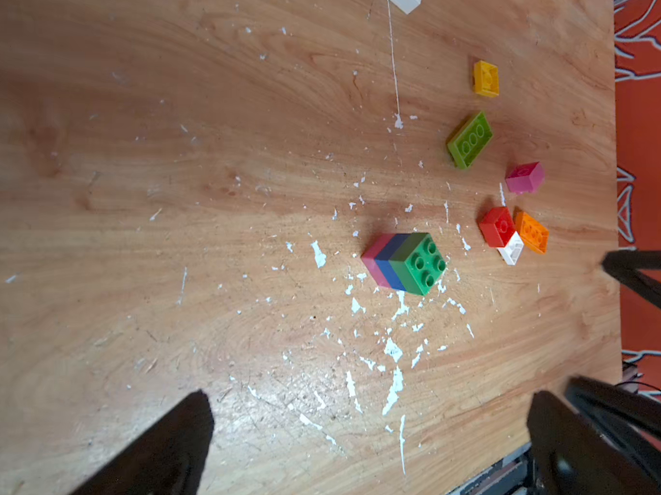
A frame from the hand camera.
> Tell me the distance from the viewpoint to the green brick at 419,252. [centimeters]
about 23.7 centimeters
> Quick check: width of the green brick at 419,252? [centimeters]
about 3.4 centimeters
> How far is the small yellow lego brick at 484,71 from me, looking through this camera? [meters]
about 0.371 meters
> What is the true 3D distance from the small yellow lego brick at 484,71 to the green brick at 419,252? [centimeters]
about 24.6 centimeters
